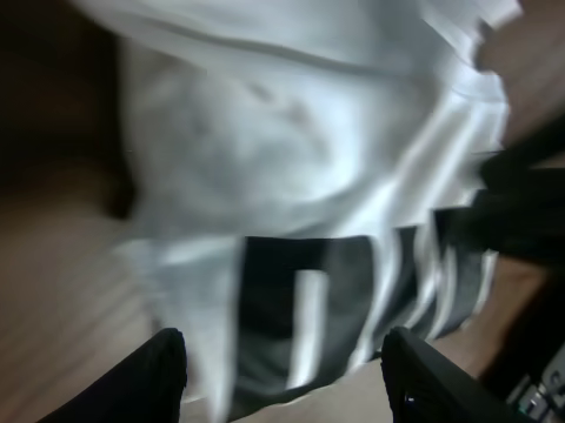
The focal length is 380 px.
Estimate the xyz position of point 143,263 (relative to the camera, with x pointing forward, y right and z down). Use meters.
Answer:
(0.160, -0.058, 0.022)

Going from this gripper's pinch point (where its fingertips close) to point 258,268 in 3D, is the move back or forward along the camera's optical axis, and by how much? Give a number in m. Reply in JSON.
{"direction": "forward", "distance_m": 0.082}

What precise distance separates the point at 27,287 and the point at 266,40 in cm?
13.8

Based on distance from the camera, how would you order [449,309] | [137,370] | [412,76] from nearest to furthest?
1. [137,370]
2. [412,76]
3. [449,309]

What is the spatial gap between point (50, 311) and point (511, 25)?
11.20 inches

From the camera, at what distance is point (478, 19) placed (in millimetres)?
213

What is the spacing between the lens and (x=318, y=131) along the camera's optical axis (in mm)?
181

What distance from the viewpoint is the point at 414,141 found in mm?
206

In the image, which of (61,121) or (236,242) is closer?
(61,121)

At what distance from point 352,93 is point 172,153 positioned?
91 mm

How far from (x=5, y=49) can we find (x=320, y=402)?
0.714 feet

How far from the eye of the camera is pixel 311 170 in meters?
0.184

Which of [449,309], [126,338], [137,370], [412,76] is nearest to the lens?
[137,370]

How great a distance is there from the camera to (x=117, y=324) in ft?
0.531

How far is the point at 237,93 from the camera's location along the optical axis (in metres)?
0.162

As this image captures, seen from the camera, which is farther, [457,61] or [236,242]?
[457,61]

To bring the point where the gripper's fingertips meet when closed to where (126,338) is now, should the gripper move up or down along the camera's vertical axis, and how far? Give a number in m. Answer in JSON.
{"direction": "down", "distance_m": 0.021}

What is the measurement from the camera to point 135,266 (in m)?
0.160

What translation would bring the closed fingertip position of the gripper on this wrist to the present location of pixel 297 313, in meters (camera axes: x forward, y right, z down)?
(0.091, 0.007, 0.016)

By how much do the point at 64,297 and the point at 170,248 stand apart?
0.045 m

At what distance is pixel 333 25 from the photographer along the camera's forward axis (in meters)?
0.176

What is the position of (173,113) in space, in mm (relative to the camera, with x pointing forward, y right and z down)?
(154, -44, -40)

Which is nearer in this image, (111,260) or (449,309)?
(111,260)

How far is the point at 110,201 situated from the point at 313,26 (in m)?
0.116

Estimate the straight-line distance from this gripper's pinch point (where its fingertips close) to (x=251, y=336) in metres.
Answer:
0.089

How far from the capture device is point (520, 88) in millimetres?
238

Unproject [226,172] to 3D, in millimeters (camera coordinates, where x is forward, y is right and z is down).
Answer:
(167, -24, -17)
